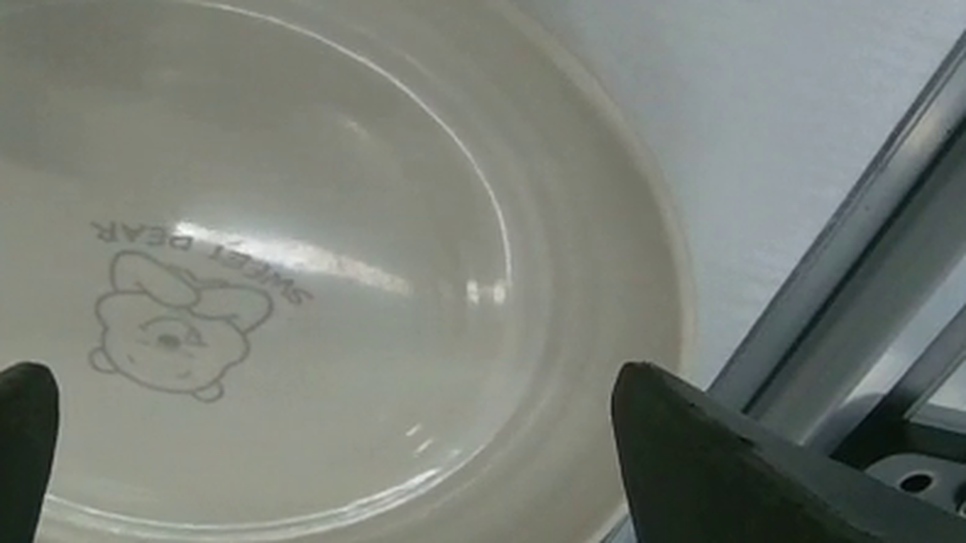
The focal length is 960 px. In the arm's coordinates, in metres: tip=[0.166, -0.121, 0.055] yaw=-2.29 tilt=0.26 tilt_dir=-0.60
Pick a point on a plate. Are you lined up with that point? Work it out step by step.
Plate: pixel (165, 130)
Where the gripper would land: (342, 217)
Gap right in the picture ≈ -0.033 m
Gap up in the picture ≈ 0.019 m
Picture right, in the arm's axes = (cos(yaw), sin(yaw)) = (cos(-2.29), sin(-2.29)) = (-0.659, -0.752)
Picture up, in the arm's axes = (-sin(yaw), cos(yaw)) = (0.752, -0.659)
Move = gap right · picture right + gap up · picture up = -0.033 · (-0.659, -0.752) + 0.019 · (0.752, -0.659) = (0.036, 0.012) m
Target = tip + move = (0.166, -0.121) + (0.036, 0.012) = (0.202, -0.109) m
Distance to move = √(0.036² + 0.012²) = 0.038 m
Lined up (within 0.02 m)? 0.038 ≥ 0.02, so no
